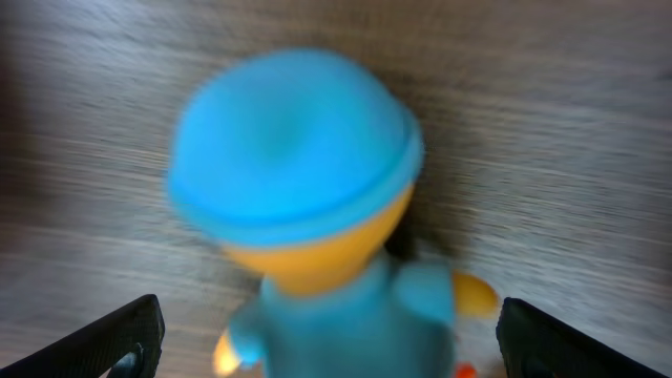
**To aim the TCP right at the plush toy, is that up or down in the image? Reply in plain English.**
Up, in its own frame.

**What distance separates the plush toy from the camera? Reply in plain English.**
Around 2.3in.

